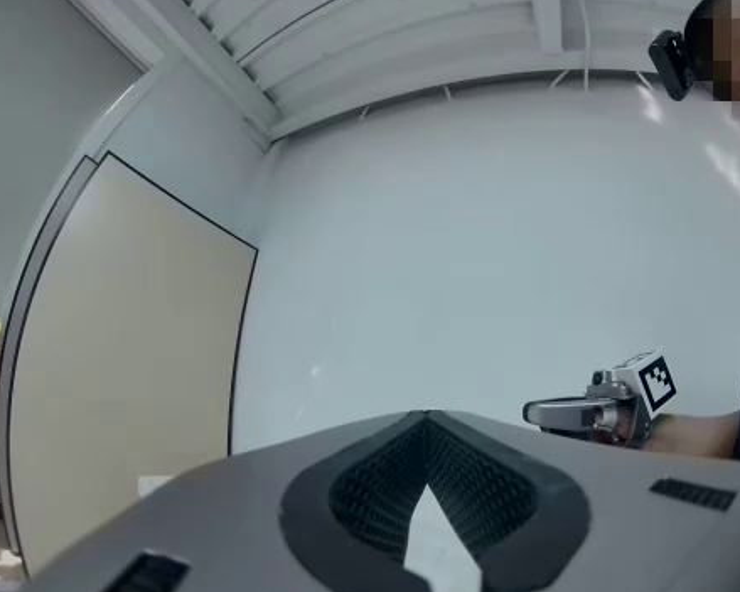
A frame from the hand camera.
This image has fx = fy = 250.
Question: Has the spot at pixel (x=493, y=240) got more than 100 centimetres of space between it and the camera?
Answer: no

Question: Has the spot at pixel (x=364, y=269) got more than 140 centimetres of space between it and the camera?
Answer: no

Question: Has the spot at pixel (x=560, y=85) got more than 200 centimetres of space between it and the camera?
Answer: no

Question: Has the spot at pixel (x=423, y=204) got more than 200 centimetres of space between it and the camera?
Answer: no

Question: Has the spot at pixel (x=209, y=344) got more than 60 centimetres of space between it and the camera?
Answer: yes

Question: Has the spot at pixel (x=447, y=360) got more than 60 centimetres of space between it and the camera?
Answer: yes

